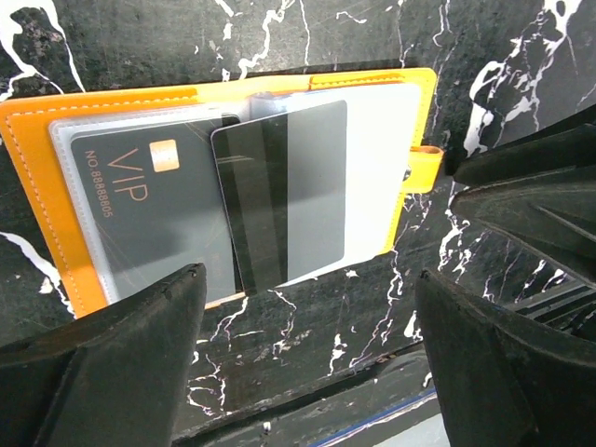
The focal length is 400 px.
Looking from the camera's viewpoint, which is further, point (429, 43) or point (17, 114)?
point (429, 43)

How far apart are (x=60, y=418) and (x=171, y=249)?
0.099 metres

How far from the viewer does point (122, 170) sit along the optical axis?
0.140 meters

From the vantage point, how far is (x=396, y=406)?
37.9cm

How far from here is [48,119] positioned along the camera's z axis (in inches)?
4.86

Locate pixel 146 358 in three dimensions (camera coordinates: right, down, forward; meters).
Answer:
(-0.038, 0.034, 0.101)

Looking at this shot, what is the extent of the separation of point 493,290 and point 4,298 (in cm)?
32.5

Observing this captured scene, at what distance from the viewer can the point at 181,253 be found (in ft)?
0.546

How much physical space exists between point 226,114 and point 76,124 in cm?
4.8

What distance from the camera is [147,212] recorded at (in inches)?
5.96

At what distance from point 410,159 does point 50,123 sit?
0.142 metres

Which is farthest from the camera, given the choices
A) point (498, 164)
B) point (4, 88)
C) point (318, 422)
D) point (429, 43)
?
point (318, 422)

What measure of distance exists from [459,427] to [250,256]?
108 millimetres

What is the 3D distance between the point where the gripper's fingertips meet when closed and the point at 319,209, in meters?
0.040

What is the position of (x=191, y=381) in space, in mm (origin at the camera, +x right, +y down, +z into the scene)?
(-60, 89, 227)

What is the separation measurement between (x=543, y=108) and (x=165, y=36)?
208 mm

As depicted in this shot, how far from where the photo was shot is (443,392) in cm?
11.6

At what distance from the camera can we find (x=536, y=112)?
0.226 m

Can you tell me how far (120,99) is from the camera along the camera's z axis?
132 mm

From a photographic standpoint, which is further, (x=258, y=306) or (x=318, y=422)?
(x=318, y=422)

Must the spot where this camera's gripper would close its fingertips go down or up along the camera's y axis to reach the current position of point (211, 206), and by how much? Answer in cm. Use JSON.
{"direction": "up", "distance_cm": 2.6}

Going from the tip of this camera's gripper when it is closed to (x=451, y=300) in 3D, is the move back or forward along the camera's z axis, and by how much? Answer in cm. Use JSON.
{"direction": "back", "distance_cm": 3.8}

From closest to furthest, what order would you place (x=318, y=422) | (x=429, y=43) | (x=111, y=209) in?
(x=111, y=209) < (x=429, y=43) < (x=318, y=422)

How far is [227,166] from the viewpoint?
5.98 inches

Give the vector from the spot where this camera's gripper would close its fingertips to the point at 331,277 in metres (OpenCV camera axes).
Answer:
(0.015, 0.011, 0.079)

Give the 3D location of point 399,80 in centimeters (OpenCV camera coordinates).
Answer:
(4.4, -6.1, 17.0)

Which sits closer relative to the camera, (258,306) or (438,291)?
(438,291)
